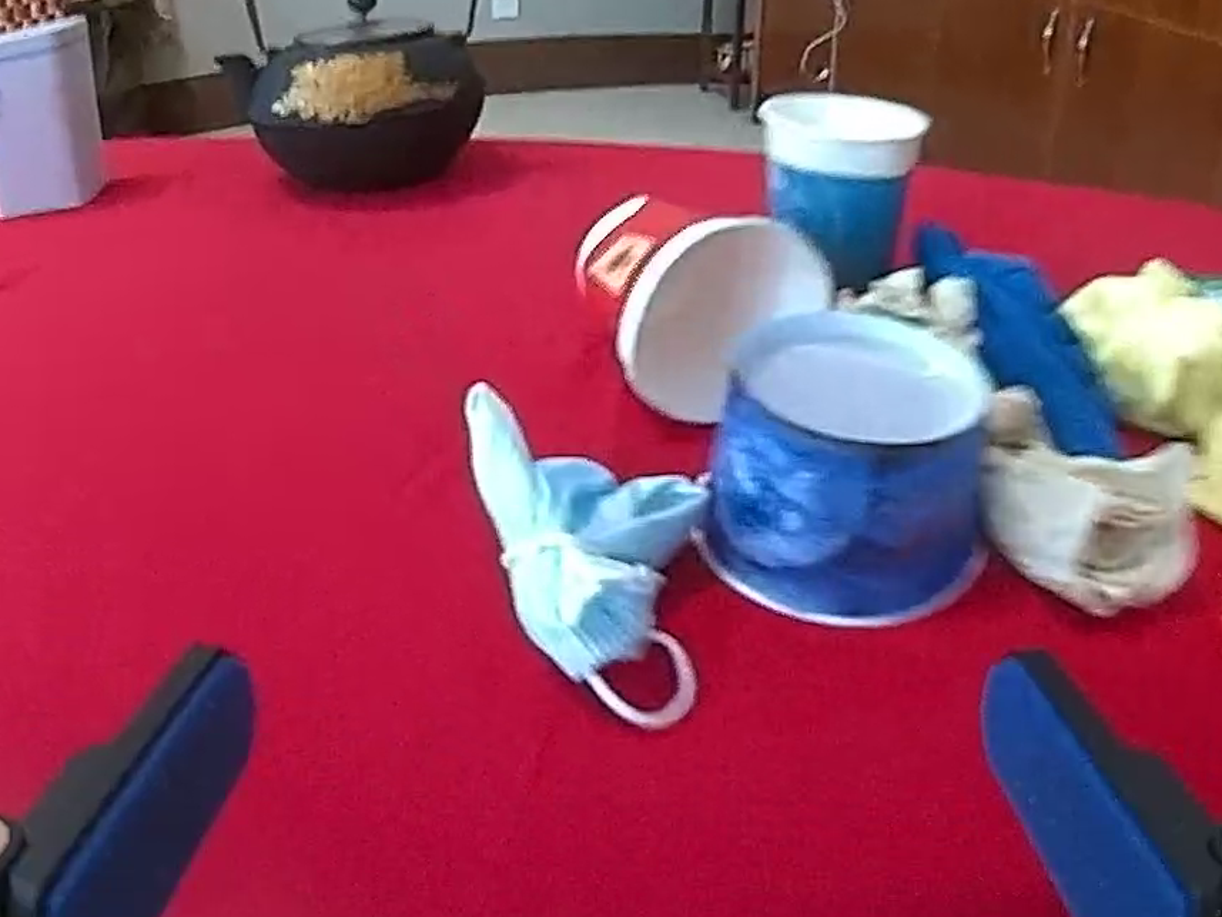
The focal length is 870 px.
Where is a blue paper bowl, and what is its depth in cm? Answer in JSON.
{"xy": [844, 481], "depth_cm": 19.8}
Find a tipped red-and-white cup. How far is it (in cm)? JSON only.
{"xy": [702, 303], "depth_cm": 27.5}
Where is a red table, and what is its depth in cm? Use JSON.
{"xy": [64, 461], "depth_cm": 26.4}
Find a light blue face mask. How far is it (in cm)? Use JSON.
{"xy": [578, 558], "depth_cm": 18.9}
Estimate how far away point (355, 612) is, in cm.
21.5
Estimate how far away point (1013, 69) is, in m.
1.469
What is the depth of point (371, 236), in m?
0.437
